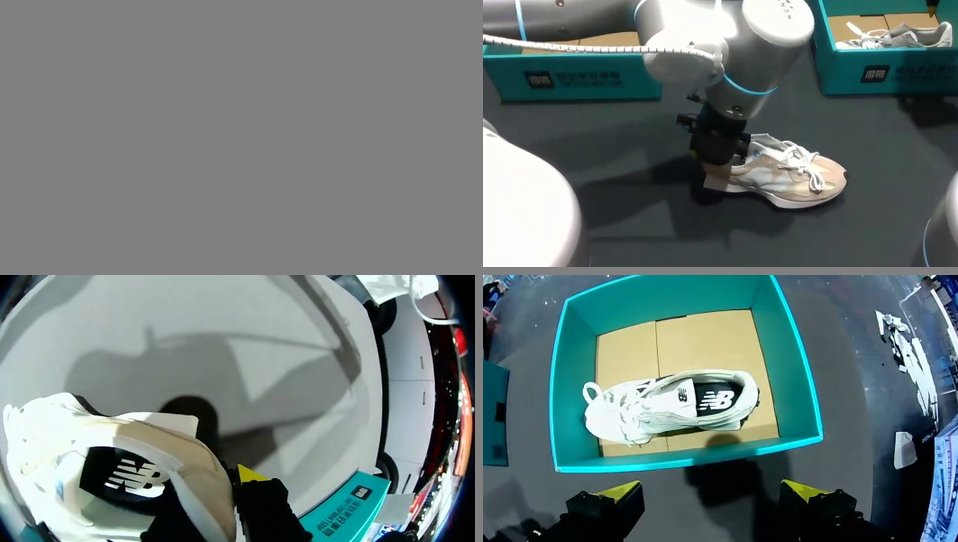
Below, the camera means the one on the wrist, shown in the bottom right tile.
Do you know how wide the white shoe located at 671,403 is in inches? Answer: around 3.0 inches
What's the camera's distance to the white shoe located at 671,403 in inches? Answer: around 9.8 inches
